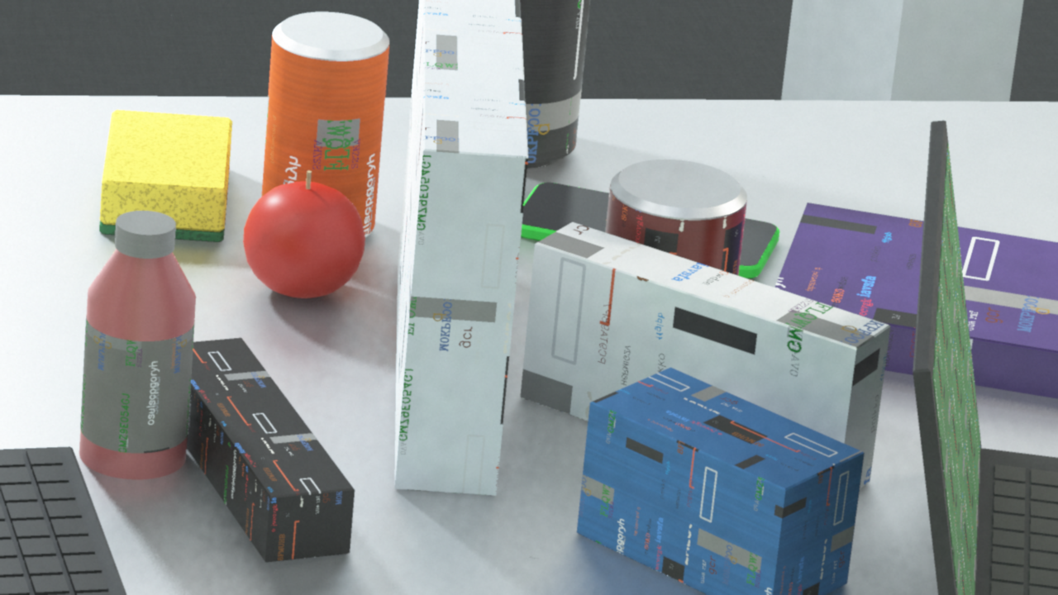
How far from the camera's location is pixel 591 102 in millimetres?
2848

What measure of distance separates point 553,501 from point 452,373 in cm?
8.9

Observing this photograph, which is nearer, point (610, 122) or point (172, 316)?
point (172, 316)

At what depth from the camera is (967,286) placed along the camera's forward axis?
8.439ft

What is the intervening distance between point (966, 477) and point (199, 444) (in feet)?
1.290

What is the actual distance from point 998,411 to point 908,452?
0.079 meters

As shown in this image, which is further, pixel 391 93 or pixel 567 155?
pixel 391 93

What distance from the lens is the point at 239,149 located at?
2.731 m

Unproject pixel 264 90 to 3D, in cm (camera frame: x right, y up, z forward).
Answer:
(-28.9, 22.7, 501.9)

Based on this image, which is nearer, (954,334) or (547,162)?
(954,334)

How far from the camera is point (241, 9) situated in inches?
206.10

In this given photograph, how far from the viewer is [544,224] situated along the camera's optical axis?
2649 millimetres

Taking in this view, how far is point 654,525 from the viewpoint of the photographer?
2281 millimetres

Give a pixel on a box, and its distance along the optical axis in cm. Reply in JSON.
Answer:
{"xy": [697, 330], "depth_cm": 238.0}

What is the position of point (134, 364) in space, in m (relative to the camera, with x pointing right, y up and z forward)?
(-0.198, -0.034, 2.303)

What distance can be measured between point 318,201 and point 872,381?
13.64 inches

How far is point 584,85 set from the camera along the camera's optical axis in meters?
5.115

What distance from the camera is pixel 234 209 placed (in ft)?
8.696
